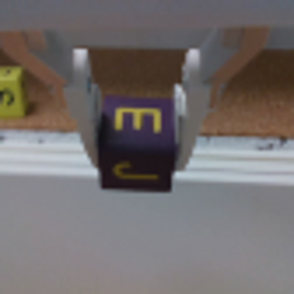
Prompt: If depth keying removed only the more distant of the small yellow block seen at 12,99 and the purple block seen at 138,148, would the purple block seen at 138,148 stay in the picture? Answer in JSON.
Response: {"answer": "yes"}

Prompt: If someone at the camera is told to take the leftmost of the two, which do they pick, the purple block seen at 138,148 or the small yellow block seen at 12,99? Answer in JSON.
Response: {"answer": "the small yellow block"}

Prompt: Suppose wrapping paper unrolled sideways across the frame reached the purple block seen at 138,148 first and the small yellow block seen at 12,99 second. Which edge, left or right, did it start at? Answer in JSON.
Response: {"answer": "right"}

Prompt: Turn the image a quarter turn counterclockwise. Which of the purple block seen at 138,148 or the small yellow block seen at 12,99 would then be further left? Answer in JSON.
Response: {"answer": "the small yellow block"}

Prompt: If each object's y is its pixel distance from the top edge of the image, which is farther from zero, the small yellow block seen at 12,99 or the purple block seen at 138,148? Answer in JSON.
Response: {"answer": "the purple block"}

